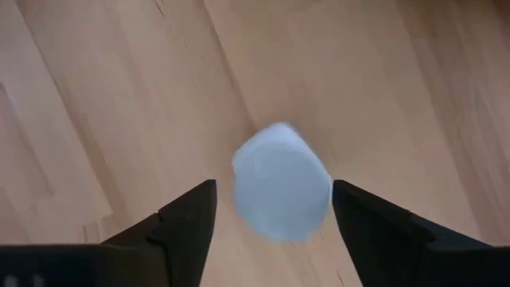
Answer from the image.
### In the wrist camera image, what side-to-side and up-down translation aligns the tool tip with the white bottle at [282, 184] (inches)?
right: 0.0 / up: 0.2

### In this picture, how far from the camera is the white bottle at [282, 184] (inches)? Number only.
4.0

